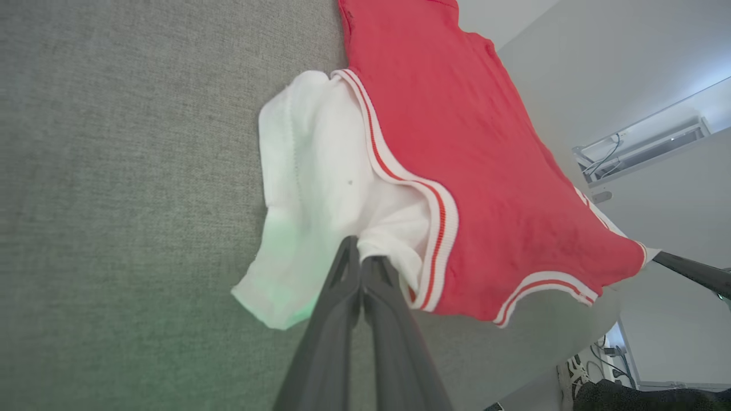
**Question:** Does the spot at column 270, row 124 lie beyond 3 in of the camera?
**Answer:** Yes

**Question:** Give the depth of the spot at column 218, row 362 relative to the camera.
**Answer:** About 4.4 in

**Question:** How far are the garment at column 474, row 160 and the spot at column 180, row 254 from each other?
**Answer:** About 8.3 in

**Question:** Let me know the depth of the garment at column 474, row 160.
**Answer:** About 9.1 in

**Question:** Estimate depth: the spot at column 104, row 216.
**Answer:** About 4.0 in

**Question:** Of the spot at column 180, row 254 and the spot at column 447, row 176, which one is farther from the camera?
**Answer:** The spot at column 447, row 176

